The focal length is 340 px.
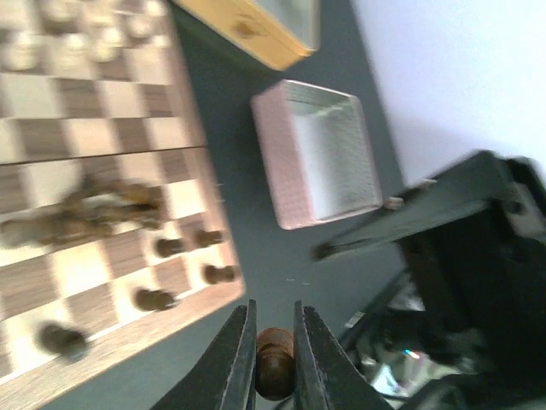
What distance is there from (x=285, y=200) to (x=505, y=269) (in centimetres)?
27.2

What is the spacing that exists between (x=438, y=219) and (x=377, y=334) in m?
0.436

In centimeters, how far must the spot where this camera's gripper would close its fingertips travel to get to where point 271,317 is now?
28.9

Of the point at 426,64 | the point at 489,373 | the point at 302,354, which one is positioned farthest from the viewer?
the point at 426,64

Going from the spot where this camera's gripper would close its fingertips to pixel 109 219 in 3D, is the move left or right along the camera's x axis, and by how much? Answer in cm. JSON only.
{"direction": "left", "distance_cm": 11.4}

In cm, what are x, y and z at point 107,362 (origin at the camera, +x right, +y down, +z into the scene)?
(-11.2, 10.4, 22.2)

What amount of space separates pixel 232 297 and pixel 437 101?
62.1 centimetres

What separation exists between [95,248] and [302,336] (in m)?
0.204

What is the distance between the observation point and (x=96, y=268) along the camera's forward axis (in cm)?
22.7

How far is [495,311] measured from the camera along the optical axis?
0.482 ft

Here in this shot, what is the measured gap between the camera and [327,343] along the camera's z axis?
67 mm

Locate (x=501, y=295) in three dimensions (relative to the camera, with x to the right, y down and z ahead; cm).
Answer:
(9.9, 3.9, 14.4)

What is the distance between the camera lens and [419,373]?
58.3 cm

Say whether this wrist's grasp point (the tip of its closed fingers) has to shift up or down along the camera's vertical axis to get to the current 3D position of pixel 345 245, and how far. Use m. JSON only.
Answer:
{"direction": "up", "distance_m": 0.020}

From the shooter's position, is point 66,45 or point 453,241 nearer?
point 453,241

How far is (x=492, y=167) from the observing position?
0.130 meters

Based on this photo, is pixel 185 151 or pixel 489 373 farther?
pixel 185 151

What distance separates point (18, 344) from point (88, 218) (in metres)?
0.082

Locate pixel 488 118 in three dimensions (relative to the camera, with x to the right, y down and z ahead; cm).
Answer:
(41.7, -17.3, 64.5)

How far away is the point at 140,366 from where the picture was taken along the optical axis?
0.851ft

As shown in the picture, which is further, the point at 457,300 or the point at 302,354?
the point at 457,300

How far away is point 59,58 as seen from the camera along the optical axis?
0.748 feet

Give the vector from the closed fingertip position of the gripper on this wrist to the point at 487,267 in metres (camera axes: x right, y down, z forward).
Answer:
(0.094, -0.006, 0.052)

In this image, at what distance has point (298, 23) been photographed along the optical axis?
18.28 inches

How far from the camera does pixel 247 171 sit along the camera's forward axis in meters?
0.384

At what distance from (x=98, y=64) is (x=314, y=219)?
0.822 ft

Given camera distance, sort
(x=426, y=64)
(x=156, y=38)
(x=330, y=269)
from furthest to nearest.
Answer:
(x=426, y=64), (x=330, y=269), (x=156, y=38)
